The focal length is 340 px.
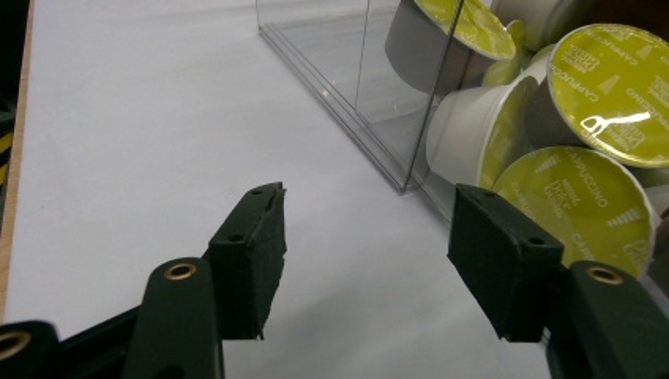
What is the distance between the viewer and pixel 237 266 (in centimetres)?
6.8

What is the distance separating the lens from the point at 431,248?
0.476ft

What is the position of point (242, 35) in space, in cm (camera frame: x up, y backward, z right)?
(11.9, -26.3, -7.1)

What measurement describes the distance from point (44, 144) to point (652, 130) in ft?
0.833

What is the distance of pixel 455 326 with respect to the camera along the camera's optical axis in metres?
0.124

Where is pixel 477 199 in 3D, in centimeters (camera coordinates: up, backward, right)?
(-0.3, -8.8, 3.7)

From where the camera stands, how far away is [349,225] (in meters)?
0.151

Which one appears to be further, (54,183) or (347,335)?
(54,183)

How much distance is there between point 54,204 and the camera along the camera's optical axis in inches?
5.82

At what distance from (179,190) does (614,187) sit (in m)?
0.164

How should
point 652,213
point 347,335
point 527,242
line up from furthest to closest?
1. point 347,335
2. point 652,213
3. point 527,242

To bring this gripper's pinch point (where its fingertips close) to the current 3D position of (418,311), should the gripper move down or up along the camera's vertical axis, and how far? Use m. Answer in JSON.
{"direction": "down", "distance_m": 0.038}

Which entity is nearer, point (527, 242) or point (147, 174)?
point (527, 242)

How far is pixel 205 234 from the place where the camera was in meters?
0.142

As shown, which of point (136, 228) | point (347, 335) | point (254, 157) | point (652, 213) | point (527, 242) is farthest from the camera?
point (254, 157)

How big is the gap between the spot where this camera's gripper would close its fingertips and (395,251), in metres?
0.038

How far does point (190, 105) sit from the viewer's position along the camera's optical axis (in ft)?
0.656

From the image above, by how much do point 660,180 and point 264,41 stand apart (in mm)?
242

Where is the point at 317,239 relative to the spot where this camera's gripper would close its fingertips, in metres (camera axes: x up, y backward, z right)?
(-0.013, -0.031, -0.017)

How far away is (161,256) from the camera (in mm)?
135

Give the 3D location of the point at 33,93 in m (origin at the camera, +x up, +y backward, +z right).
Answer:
(0.056, -0.198, -0.176)

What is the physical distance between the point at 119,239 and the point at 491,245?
0.138m

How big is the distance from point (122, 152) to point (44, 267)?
0.064 m

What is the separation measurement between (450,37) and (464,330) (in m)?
0.100

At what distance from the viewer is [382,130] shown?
0.175 meters

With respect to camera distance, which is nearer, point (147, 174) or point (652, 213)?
point (652, 213)

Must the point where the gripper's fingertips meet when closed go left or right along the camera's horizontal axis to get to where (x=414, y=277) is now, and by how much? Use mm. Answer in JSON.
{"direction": "right", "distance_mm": 22}
